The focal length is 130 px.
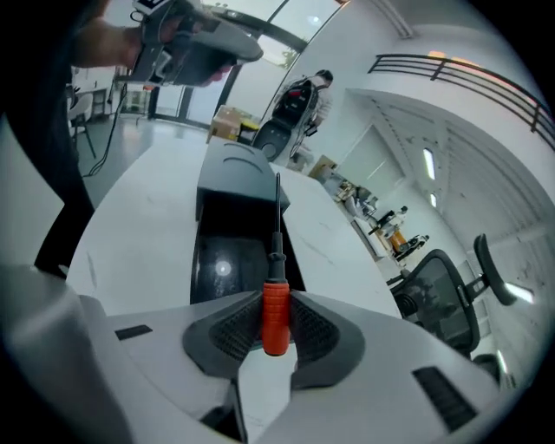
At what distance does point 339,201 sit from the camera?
4.465 meters

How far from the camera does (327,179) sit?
3.260 meters

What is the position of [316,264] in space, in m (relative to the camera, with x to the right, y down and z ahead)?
(0.085, 0.085, 0.280)

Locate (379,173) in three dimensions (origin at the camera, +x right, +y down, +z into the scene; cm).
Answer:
(364.8, -187.3, 382.3)

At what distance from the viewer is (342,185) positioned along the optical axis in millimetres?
4057

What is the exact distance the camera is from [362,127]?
254.2cm

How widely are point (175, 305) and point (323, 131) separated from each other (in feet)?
11.966

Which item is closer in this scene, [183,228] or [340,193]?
[183,228]

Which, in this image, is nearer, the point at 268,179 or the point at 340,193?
the point at 268,179

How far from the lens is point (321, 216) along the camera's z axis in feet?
1.415

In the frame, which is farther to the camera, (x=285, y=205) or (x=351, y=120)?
(x=351, y=120)

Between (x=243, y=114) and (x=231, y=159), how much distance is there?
3.130m

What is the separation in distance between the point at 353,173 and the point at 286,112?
3703 millimetres

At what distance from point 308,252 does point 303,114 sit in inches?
50.51

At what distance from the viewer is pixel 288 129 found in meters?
1.065

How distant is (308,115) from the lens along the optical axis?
0.983 meters

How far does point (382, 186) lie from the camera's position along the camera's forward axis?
430.1cm
